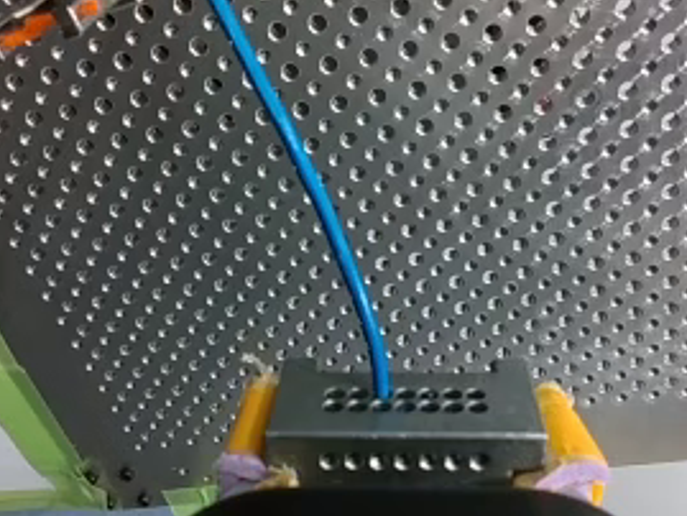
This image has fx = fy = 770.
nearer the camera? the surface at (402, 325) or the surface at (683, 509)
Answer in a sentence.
Comparing the surface at (402, 325) with the surface at (683, 509), the nearer to the camera is the surface at (402, 325).
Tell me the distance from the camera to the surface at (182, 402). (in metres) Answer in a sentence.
The distance from the camera to the surface at (182, 402) is 0.533 metres.
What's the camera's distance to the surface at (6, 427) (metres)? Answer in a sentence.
From where the picture was taken, the surface at (6, 427) is about 0.569 metres away.
